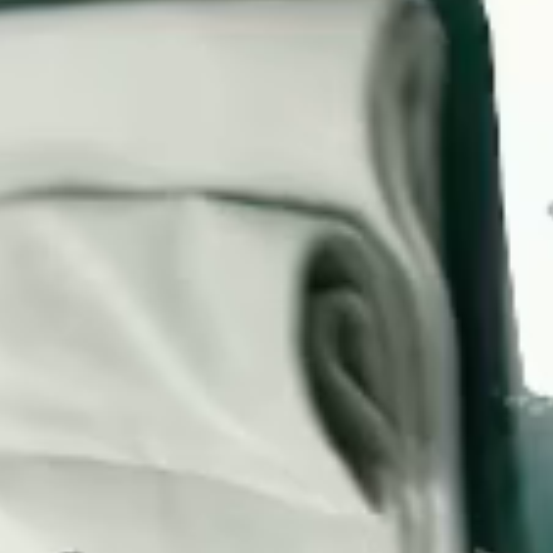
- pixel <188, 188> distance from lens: 23.2 cm
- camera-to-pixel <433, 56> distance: 21.3 cm
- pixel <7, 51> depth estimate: 24.7 cm
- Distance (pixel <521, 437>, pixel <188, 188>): 8.7 cm
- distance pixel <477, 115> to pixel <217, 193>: 5.2 cm
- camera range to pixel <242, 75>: 21.7 cm
